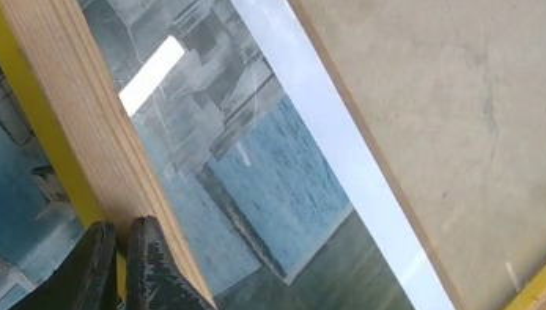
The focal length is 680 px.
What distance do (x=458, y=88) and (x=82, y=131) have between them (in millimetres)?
159

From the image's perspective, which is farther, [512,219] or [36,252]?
[512,219]

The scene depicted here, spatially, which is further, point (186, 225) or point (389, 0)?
point (389, 0)

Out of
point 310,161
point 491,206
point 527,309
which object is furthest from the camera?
point 527,309

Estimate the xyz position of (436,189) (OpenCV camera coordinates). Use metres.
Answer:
(0.057, 0.012, 0.256)

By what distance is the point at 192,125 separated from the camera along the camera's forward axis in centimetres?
17.8

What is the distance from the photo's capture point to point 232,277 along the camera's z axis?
0.645 ft

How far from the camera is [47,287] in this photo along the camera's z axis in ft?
0.318

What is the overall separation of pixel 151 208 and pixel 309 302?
8.7 centimetres

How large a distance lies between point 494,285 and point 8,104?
0.215 metres

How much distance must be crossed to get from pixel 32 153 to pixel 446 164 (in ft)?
0.517

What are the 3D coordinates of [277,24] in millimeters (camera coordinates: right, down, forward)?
(1, -37, 190)

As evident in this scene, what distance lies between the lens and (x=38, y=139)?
0.151m

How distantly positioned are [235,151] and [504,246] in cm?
14.8

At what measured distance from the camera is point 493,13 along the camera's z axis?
10.15 inches

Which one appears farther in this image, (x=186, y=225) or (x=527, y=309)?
(x=527, y=309)

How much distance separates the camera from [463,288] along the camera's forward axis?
0.277 m

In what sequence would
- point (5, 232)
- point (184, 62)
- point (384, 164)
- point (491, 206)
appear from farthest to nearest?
1. point (491, 206)
2. point (384, 164)
3. point (184, 62)
4. point (5, 232)

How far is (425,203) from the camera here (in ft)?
0.830

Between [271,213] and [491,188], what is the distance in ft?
0.370

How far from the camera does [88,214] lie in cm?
14.7

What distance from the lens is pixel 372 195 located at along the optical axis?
229 millimetres

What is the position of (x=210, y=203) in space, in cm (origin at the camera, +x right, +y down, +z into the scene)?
(-1.8, 1.3, 18.7)
